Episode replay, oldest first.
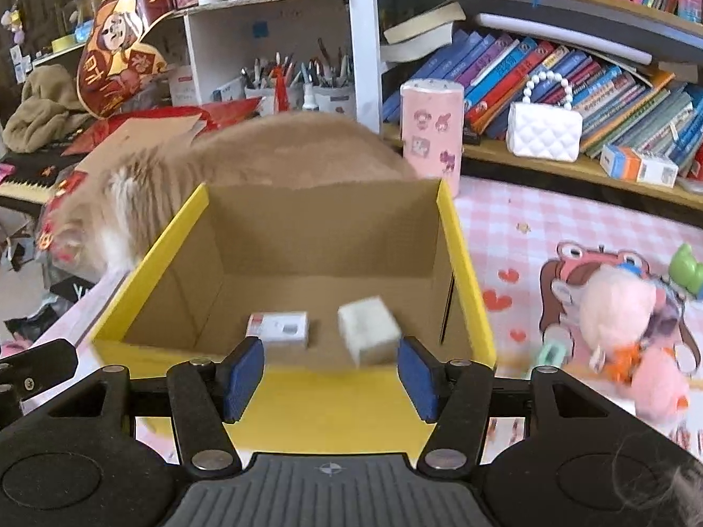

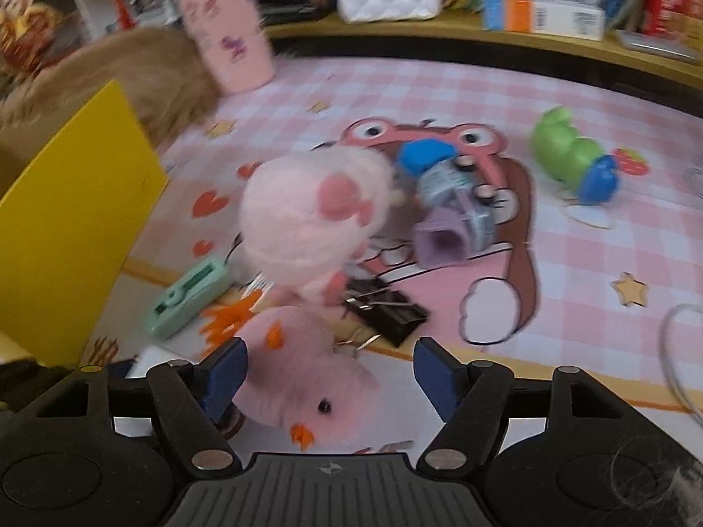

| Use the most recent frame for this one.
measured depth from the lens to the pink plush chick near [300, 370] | 12.3 cm. |
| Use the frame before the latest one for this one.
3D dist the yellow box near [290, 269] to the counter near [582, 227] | 40.9 cm. |
